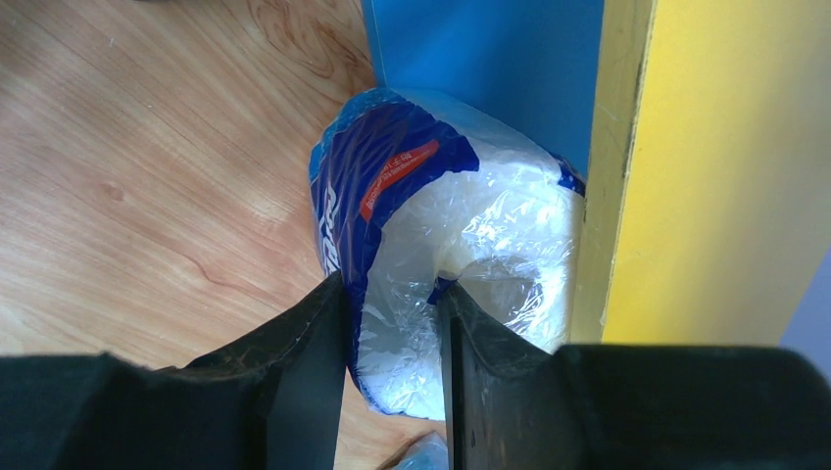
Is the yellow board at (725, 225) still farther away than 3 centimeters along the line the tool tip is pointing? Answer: No
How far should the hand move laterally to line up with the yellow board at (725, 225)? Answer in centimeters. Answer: Right 11.9 centimeters
